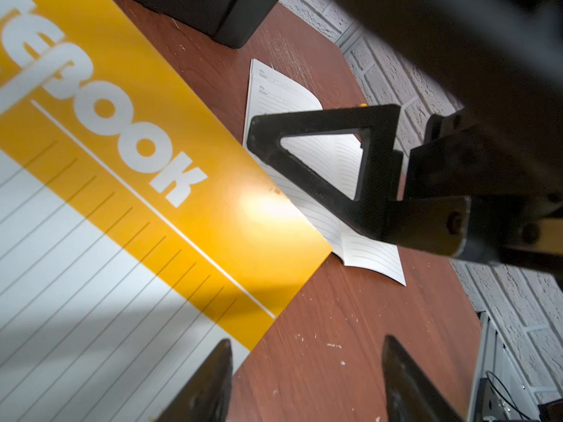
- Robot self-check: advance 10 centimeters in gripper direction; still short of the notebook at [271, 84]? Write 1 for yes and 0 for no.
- 1
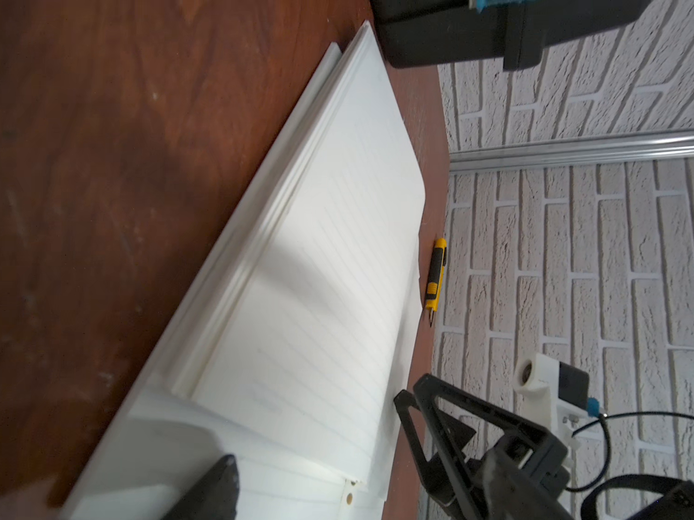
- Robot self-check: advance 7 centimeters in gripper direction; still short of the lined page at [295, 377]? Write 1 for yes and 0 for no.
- 0
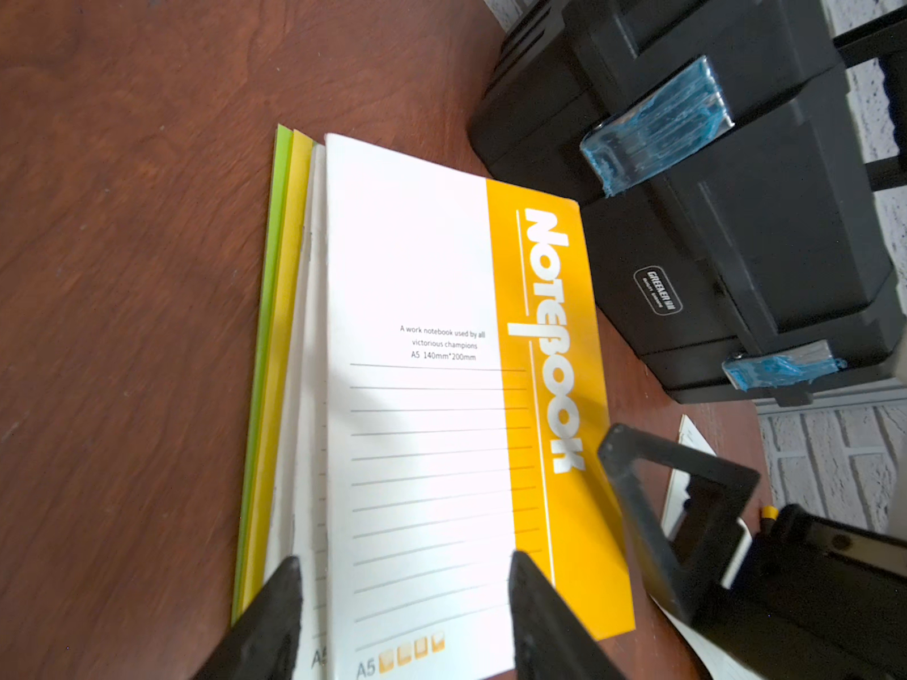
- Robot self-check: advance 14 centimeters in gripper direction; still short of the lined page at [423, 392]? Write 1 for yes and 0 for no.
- 0
